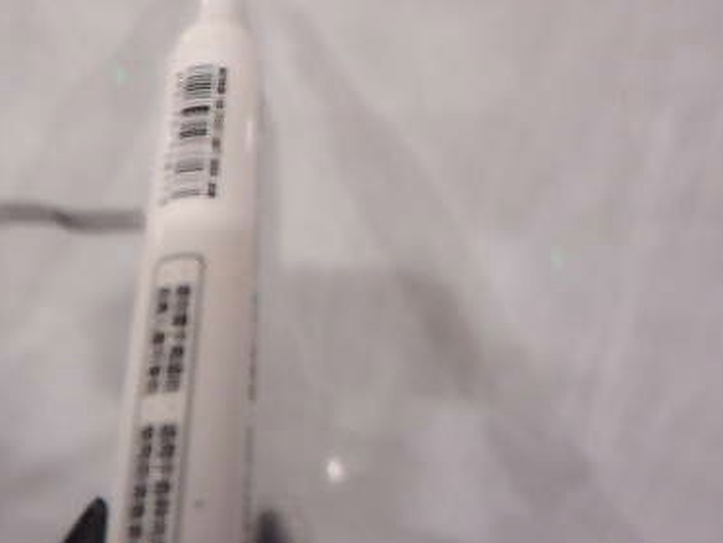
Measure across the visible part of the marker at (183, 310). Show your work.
True span: about 1.5 cm
Edges: (135, 306), (256, 317)
Span in the image = sqrt((256 - 135)^2 + (317 - 306)^2) = 121 px
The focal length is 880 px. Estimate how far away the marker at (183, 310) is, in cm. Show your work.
Depth = focal length * true span / span in the image = 880 * 1.5 / 121 = 10.9 cm
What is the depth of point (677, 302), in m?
0.163
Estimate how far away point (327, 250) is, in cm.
17.6
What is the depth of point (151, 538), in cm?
8.6
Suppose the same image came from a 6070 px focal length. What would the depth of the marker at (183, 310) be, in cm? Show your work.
Depth = focal length * true span / span in the image = 6070 * 1.5 / 121 = 75.2 cm
